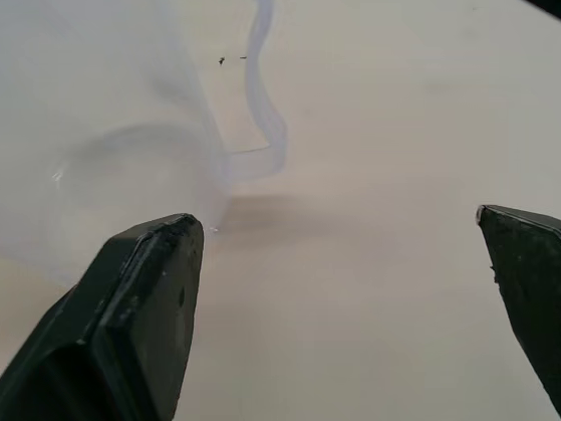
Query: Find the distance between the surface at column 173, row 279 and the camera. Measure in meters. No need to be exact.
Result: 0.07
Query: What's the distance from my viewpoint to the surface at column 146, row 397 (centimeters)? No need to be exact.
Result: 6
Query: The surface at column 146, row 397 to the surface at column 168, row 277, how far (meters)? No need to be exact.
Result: 0.02
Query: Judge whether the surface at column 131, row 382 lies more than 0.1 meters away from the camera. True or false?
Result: false
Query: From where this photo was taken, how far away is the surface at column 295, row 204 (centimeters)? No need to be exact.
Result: 16
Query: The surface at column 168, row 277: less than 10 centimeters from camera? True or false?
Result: true
